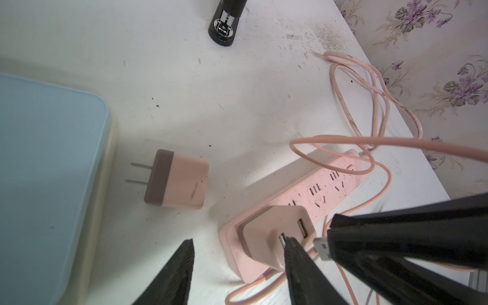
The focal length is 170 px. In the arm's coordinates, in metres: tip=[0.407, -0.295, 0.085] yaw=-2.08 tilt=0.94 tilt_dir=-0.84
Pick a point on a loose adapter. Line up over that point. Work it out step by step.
Loose adapter: pixel (179, 182)
Spot straight below the gripper: (208, 239)
Gap right in the image ≈ -0.034 m
Gap up in the image ≈ 0.041 m
Image right, in the arm's axes = (cos(yaw), sin(yaw)) = (cos(-2.08), sin(-2.08)) = (-0.487, -0.873)
Image up, in the arm's axes = (-sin(yaw), cos(yaw)) = (0.873, -0.487)
Move = gap right × image right + gap up × image up = -0.034 × (-0.487, -0.873) + 0.041 × (0.873, -0.487) = (0.052, 0.010) m
Goal = tip + move = (0.407, -0.295) + (0.052, 0.010) = (0.459, -0.285) m
Distance to move = √(0.052² + 0.010²) = 0.053 m
Already lined up (within 0.02 m)? 0.053 ≥ 0.02, so no
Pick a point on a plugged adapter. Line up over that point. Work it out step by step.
Plugged adapter: pixel (266, 238)
Spot straight below the gripper: (208, 239)
Gap right in the image ≈ 0.020 m
Gap up in the image ≈ 0.003 m
Image right, in the arm's axes = (cos(yaw), sin(yaw)) = (cos(-2.08), sin(-2.08)) = (-0.487, -0.873)
Image up, in the arm's axes = (-sin(yaw), cos(yaw)) = (0.873, -0.487)
Move = gap right × image right + gap up × image up = 0.020 × (-0.487, -0.873) + 0.003 × (0.873, -0.487) = (-0.007, -0.019) m
Goal = tip + move = (0.407, -0.295) + (-0.007, -0.019) = (0.400, -0.314) m
Distance to move = √((-0.007)² + (-0.019)²) = 0.02025 m
Already lined up (within 0.02 m)? 0.02025 ≥ 0.02, so no
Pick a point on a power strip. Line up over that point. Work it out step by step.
Power strip: pixel (303, 195)
Spot straight below the gripper: (208, 239)
Gap right in the image ≈ 0.094 m
Gap up in the image ≈ 0.040 m
Image right, in the arm's axes = (cos(yaw), sin(yaw)) = (cos(-2.08), sin(-2.08)) = (-0.487, -0.873)
Image up, in the arm's axes = (-sin(yaw), cos(yaw)) = (0.873, -0.487)
Move = gap right × image right + gap up × image up = 0.094 × (-0.487, -0.873) + 0.040 × (0.873, -0.487) = (-0.011, -0.102) m
Goal = tip + move = (0.407, -0.295) + (-0.011, -0.102) = (0.396, -0.397) m
Distance to move = √((-0.011)² + (-0.102)²) = 0.103 m
Already lined up (within 0.02 m)? 0.103 ≥ 0.02, so no
